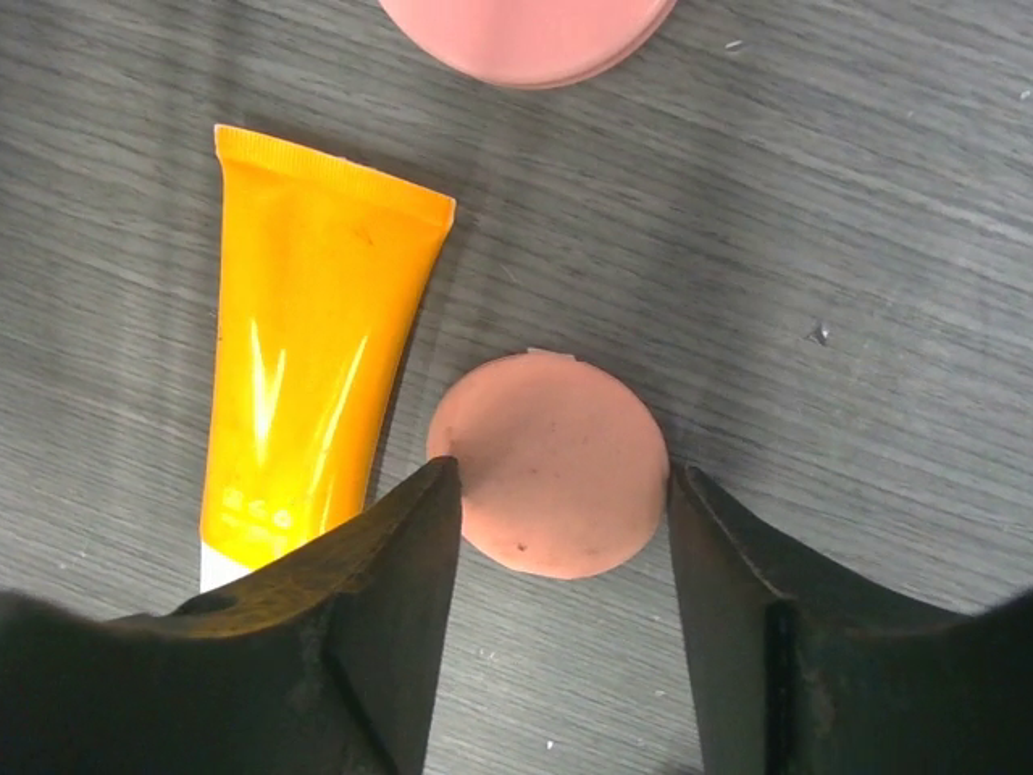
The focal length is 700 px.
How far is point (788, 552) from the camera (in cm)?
9.5
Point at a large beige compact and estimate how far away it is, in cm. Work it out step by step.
Location: (547, 431)
Edge pixels: (505, 357), (602, 572)
Size in pixels = sqrt((602 - 505)^2 + (572 - 357)^2) = 236 px
Actual size ≈ 5.2 cm
Depth = focal length * actual size / size in pixels = 700 * 5.2 / 236 = 15.4 cm
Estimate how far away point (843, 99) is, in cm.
11.8
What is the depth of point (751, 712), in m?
0.08
